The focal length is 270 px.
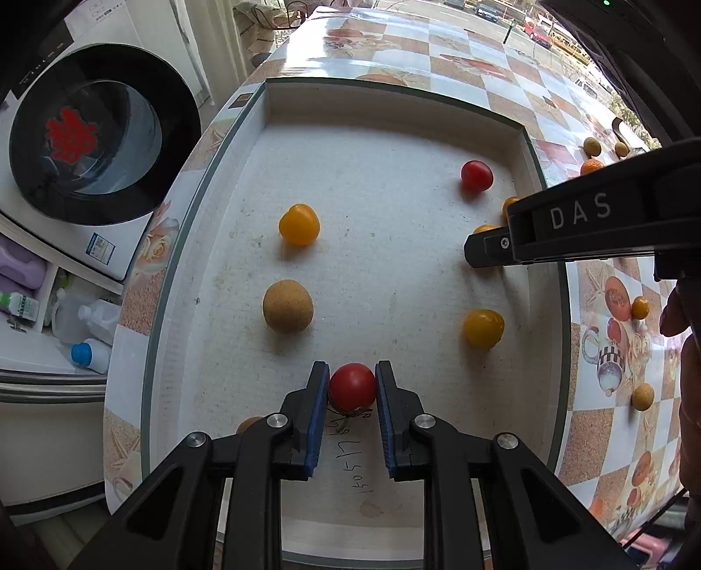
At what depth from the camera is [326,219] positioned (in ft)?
0.511

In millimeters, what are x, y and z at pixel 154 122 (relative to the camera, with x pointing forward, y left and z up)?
(342, 398, 354)

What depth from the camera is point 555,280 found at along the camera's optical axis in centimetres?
12.8

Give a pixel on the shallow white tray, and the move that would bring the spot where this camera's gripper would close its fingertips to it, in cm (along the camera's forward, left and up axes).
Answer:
(394, 112), offset (4.4, -3.3, 18.2)

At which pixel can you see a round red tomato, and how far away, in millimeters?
(352,387), 107 millimeters

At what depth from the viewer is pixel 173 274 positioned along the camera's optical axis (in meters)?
0.115

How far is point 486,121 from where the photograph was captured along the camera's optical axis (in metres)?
0.162

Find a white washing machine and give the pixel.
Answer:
(88, 132)

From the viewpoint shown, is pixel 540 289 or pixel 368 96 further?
pixel 368 96

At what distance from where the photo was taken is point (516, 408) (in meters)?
0.133

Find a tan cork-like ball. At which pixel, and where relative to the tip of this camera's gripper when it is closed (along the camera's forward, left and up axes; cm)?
(288, 306), offset (-0.9, 2.9, 3.2)

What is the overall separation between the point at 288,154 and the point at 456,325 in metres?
0.160

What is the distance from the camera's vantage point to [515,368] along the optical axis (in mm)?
139

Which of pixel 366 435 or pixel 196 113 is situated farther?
pixel 196 113

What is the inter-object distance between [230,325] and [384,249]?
0.319 feet

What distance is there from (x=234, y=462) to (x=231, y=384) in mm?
76

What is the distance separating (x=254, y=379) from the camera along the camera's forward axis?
132 millimetres

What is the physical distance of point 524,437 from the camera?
0.128 metres

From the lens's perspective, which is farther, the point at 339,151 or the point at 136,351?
the point at 339,151

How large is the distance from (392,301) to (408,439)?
8.4 centimetres

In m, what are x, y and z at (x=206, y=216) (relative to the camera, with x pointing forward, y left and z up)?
(0.136, 0.085, 0.048)
